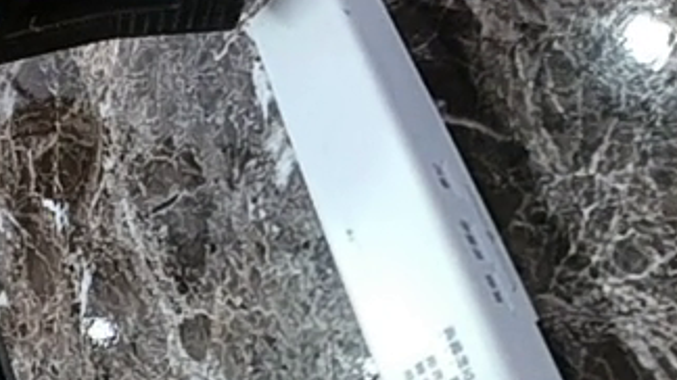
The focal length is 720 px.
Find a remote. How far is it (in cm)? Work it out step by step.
Location: (429, 316)
Edges: (353, 306), (502, 245)
Size in the image = √((502 − 353)² + (306 − 245)²) = 161 px
Actual size ≈ 3.4 cm
Distance from the camera = focal length × actual size ÷ size in the image = 720 × 3.4 ÷ 161 = 15.2 cm
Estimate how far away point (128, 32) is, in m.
0.16
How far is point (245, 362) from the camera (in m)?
0.21
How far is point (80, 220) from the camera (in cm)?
27.2
